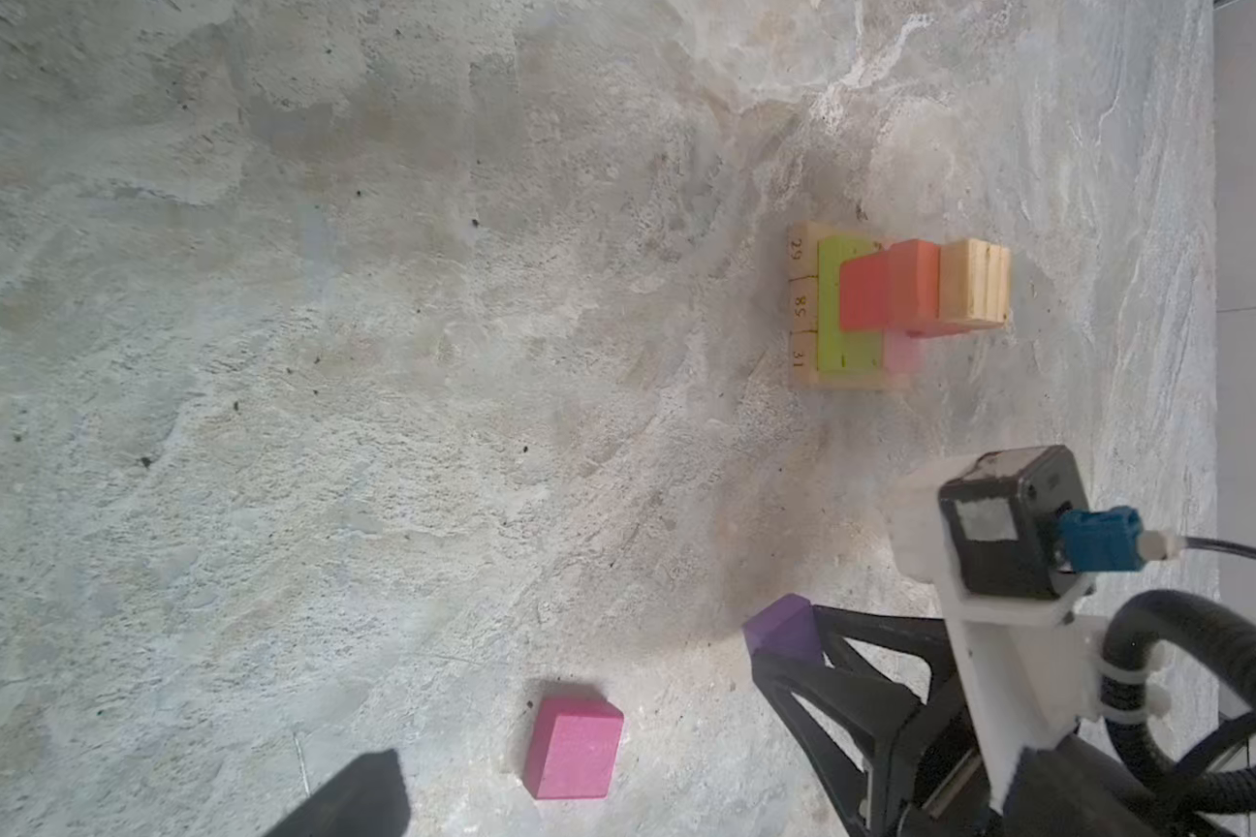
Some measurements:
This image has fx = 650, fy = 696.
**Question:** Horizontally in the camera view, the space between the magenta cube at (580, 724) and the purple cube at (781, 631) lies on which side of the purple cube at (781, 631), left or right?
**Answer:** left

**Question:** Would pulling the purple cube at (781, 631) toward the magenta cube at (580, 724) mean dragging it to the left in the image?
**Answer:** yes

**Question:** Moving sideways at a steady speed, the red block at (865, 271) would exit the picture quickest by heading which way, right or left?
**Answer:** right

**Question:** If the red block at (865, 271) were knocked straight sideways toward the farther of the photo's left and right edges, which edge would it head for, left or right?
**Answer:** left

